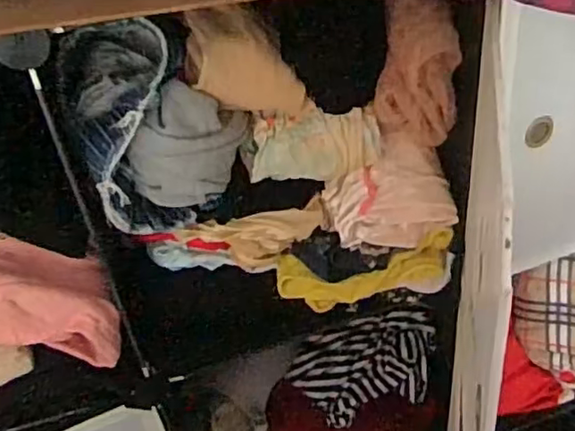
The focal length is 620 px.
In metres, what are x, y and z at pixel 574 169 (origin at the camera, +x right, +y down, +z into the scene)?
(0.303, -0.049, 0.637)

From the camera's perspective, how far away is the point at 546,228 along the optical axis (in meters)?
0.641

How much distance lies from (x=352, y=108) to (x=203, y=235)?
0.185m

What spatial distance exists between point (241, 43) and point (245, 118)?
0.213 ft

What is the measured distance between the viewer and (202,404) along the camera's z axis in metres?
0.773

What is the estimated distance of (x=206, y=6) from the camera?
1.696 ft

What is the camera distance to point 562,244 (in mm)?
655

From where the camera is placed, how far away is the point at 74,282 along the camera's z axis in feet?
1.722

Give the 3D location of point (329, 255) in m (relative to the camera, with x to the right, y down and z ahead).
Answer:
(0.045, 0.042, 0.644)

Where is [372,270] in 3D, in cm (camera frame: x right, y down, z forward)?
(9.0, 5.8, 64.5)

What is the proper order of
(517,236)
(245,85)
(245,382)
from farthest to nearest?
(245,382)
(517,236)
(245,85)

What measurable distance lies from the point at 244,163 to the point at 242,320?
27.0 centimetres

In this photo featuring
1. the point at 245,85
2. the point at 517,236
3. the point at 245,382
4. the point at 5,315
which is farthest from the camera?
the point at 245,382

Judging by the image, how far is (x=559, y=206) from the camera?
64.1cm

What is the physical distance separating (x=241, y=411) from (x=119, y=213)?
0.377 metres

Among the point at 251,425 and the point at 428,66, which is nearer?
the point at 428,66

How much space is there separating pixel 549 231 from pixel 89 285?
46.0cm

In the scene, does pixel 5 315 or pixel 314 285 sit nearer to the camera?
pixel 5 315

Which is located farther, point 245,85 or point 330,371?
point 330,371

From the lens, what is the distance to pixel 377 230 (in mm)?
638

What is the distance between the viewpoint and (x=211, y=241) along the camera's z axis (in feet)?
2.007

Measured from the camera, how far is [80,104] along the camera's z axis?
517 millimetres

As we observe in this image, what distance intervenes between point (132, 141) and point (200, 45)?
98 millimetres
